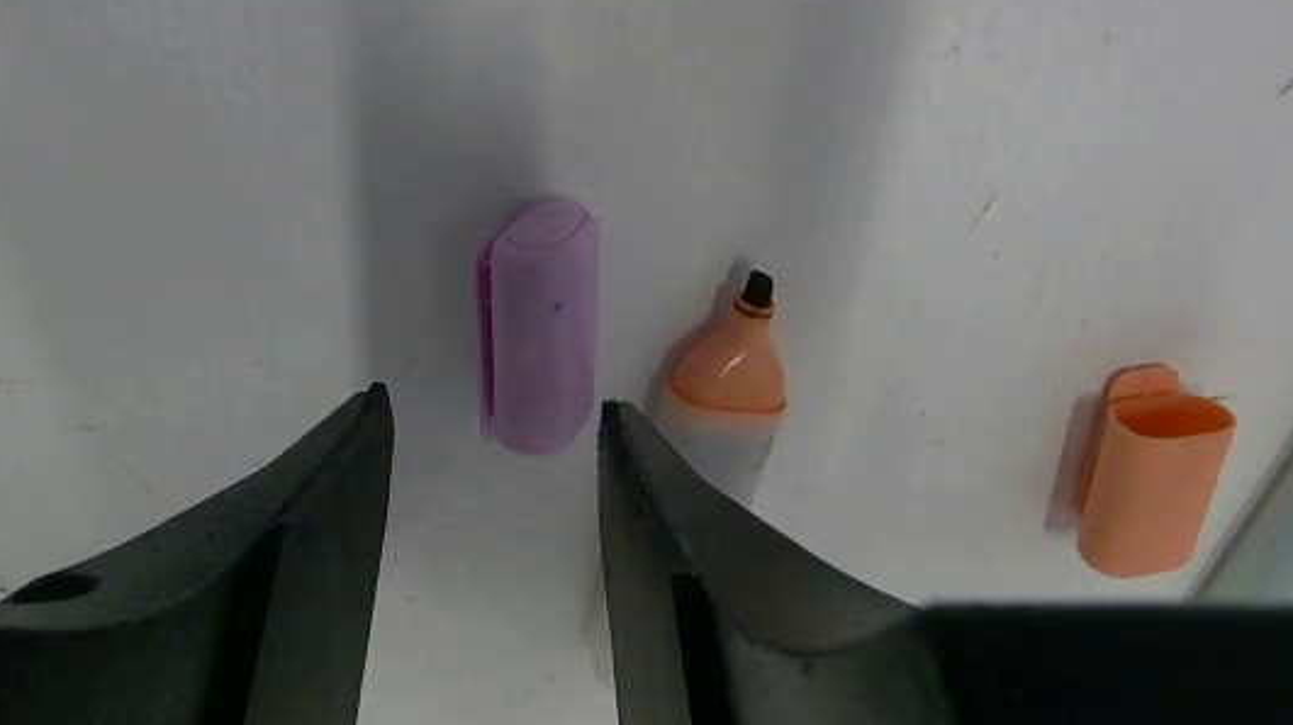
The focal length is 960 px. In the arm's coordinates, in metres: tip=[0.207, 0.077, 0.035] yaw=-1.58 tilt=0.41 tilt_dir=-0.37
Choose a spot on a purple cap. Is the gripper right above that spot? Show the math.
Purple cap: at (541, 327)
Going straight down, the gripper lands at: (485, 371)
Gap right in the picture ≈ 0.009 m
Gap up in the picture ≈ 0.011 m
Picture right, in the arm's axes = (cos(yaw), sin(yaw)) = (cos(-1.58), sin(-1.58)) = (-0.009, -1.000)
Picture up, in the arm's axes = (-sin(yaw), cos(yaw)) = (1.000, -0.009)
Move = gap right × picture right + gap up × picture up = 0.009 × (-0.009, -1.000) + 0.011 × (1.000, -0.009) = (0.011, -0.009) m
New position = tip + move = (0.207, 0.077) + (0.011, -0.009) = (0.218, 0.068) m
Length of the move = √(0.011² + (-0.009)²) = 0.014 m
Lined up (within 0.02 m)? 0.014 < 0.02, so yes
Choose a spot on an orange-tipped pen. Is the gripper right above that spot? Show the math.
Orange-tipped pen: at (729, 405)
Going straight down, the gripper lands at: (485, 371)
Gap right in the picture ≈ 0.046 m
Gap up in the picture ≈ -0.013 m
Picture right, in the arm's axes = (cos(yaw), sin(yaw)) = (cos(-1.58), sin(-1.58)) = (-0.009, -1.000)
Picture up, in the arm's axes = (-sin(yaw), cos(yaw)) = (1.000, -0.009)
Move = gap right × picture right + gap up × picture up = 0.046 × (-0.009, -1.000) + (-0.013) × (1.000, -0.009) = (-0.013, -0.046) m
New position = tip + move = (0.207, 0.077) + (-0.013, -0.046) = (0.194, 0.031) m
Length of the move = √((-0.013)² + (-0.046)²) = 0.048 m
Lined up (within 0.02 m)? 0.048 ≥ 0.02, so no
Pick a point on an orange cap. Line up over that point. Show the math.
Orange cap: at (1157, 473)
Going straight down, the gripper lands at: (485, 371)
Gap right in the picture ≈ 0.135 m
Gap up in the picture ≈ -0.032 m
Picture right, in the arm's axes = (cos(yaw), sin(yaw)) = (cos(-1.58), sin(-1.58)) = (-0.009, -1.000)
Picture up, in the arm's axes = (-sin(yaw), cos(yaw)) = (1.000, -0.009)
Move = gap right × picture right + gap up × picture up = 0.135 × (-0.009, -1.000) + (-0.032) × (1.000, -0.009) = (-0.033, -0.135) m
New position = tip + move = (0.207, 0.077) + (-0.033, -0.135) = (0.174, -0.058) m
Length of the move = √((-0.033)² + (-0.135)²) = 0.139 m
Already lined up (within 0.02 m)? 0.139 ≥ 0.02, so no
